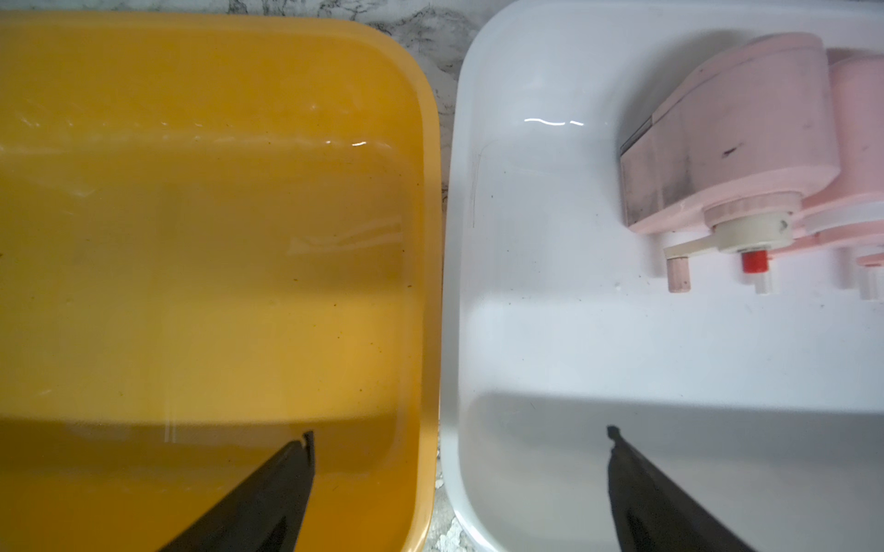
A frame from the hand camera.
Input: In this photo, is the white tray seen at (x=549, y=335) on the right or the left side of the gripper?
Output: right
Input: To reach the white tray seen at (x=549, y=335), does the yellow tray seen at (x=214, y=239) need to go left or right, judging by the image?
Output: right
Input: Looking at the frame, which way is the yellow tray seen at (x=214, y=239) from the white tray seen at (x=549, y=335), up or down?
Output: up
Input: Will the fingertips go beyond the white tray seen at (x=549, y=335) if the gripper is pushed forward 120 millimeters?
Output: yes
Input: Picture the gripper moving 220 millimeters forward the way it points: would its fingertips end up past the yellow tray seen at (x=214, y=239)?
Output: yes
